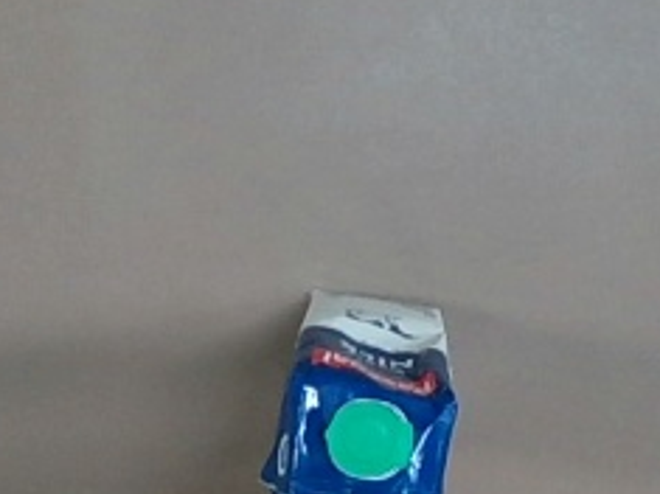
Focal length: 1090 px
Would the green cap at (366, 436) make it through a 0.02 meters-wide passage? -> No.
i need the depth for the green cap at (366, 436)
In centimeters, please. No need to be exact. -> 43 centimeters.
